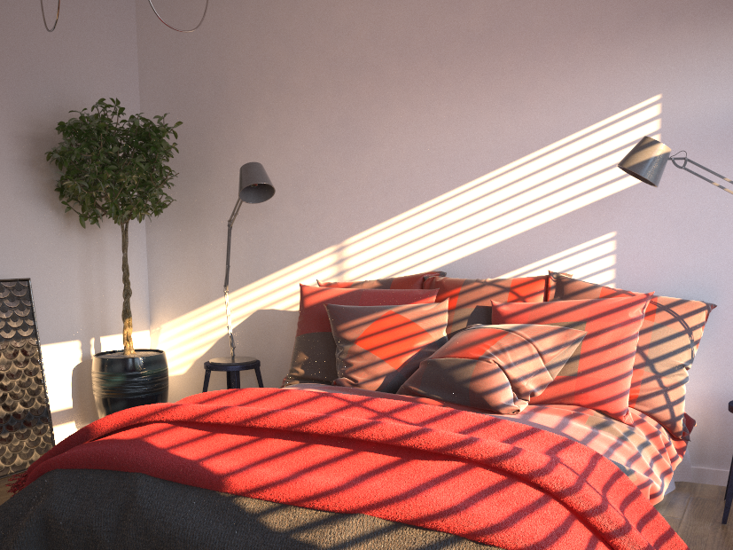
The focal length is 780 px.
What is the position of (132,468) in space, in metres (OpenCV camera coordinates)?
(-0.74, 0.61, 2.46)

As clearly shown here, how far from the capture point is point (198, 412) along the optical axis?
8.52 ft

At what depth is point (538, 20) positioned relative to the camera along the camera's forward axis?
4045 mm

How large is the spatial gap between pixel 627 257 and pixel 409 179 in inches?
49.7

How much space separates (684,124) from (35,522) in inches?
127

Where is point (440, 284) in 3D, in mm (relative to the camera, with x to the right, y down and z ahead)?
(381, 49, 4060)

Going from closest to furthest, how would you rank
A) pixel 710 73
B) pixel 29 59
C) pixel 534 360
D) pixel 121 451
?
1. pixel 121 451
2. pixel 534 360
3. pixel 710 73
4. pixel 29 59

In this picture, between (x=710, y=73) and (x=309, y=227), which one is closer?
(x=710, y=73)

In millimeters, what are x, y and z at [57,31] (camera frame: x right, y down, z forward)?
(-1802, -1412, 4742)

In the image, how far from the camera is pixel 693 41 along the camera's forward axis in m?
3.70

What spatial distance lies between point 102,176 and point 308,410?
220 cm

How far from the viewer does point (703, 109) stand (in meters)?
3.69

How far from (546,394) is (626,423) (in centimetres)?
34

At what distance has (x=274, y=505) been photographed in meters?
2.22

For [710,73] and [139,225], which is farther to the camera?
[139,225]

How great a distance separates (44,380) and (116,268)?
40.2 inches

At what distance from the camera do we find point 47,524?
8.06 feet

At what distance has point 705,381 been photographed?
371cm

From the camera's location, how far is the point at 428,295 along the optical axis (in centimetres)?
397

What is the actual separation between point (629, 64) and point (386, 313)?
1.67 metres

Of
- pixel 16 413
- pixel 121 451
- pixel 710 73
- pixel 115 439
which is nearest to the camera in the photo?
pixel 121 451

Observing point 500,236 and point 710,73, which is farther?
point 500,236

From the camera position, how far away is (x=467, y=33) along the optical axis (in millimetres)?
4224
